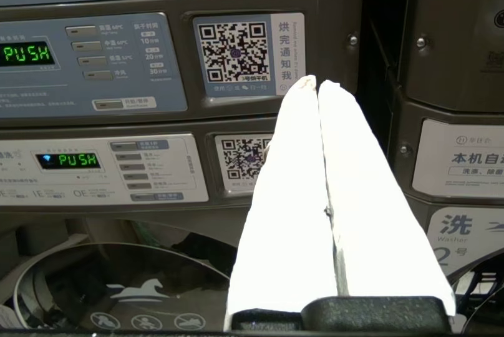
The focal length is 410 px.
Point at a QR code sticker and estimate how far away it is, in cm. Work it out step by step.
Pixel: (233, 40)
Opposite edges: (202, 54), (268, 50)
Span in pixels = sqrt((268 - 202)**2 + (54 - 50)**2) = 66 px
True span ~ 6.3 cm
Depth = focal length * true span / span in pixels = 410 * 6.3 / 66 = 39.1 cm
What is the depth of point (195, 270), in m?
0.616
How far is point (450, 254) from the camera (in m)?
0.548
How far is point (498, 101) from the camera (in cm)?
39.9
